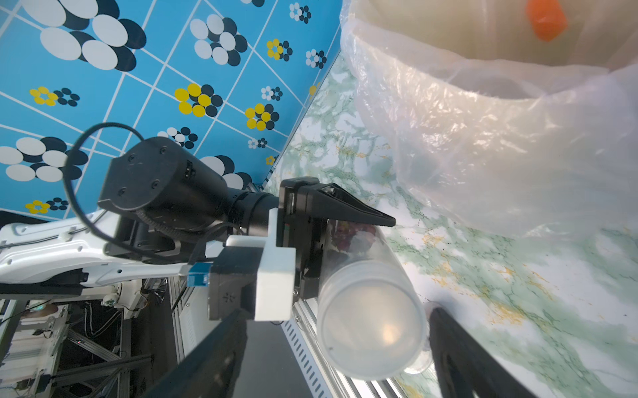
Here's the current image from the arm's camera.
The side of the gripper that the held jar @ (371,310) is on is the right.
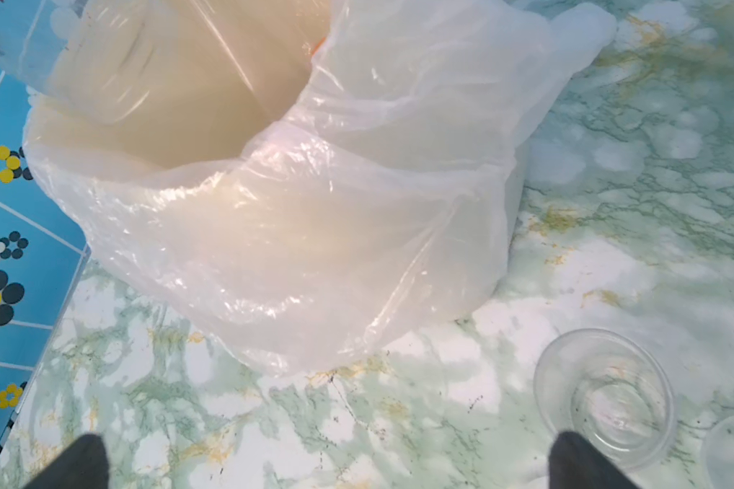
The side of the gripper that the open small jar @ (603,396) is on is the right.
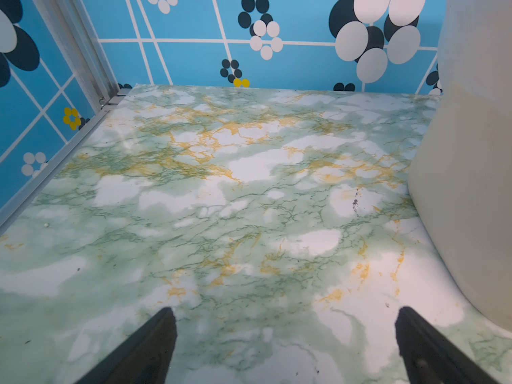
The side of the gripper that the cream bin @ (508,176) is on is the right.
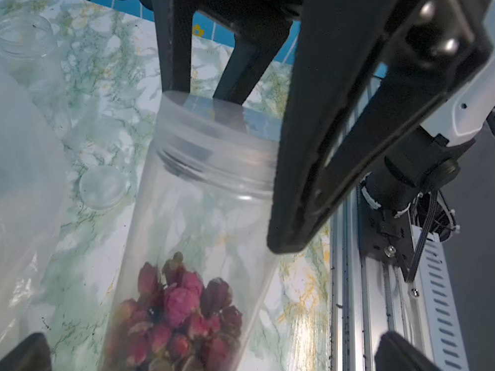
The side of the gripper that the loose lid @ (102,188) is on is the left.
